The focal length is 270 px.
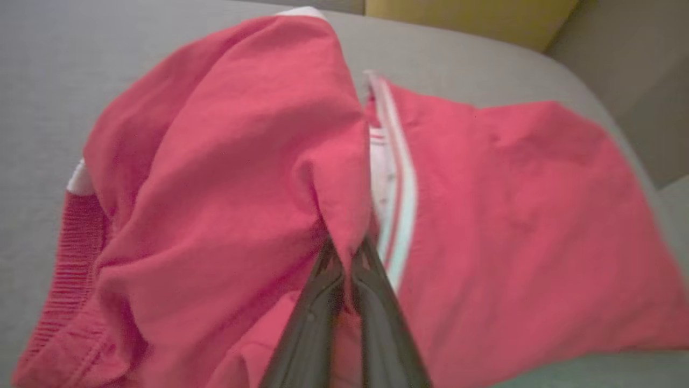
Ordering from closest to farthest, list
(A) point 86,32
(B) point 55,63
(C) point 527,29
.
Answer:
(B) point 55,63 → (A) point 86,32 → (C) point 527,29

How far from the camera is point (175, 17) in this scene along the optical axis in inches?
10.17

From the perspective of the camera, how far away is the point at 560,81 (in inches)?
12.54

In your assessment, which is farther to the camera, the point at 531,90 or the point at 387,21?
the point at 387,21

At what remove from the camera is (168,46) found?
22.7 cm

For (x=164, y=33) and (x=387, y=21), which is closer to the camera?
(x=164, y=33)

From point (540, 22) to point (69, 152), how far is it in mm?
580

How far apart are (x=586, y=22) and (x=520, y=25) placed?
4.00 inches

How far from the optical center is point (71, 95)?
18.6 centimetres

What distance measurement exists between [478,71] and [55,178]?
36.8 centimetres

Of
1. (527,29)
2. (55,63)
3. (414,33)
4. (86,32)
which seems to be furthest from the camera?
(527,29)

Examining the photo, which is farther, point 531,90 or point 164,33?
point 531,90

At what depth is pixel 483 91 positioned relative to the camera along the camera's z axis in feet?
0.83

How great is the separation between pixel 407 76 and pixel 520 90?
0.418 ft

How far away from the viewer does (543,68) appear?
329 mm

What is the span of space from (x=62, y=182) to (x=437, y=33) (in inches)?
15.52

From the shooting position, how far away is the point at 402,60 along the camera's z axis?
10.39 inches

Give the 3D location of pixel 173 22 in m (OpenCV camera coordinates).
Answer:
(-0.169, -0.190, 0.253)

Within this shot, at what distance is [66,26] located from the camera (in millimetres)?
237

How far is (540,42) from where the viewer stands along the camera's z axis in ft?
1.35

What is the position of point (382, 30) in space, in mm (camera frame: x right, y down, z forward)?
(43, -211, 300)

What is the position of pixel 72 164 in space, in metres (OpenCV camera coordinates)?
(-0.172, -0.032, 0.160)

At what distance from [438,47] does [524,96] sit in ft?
0.35
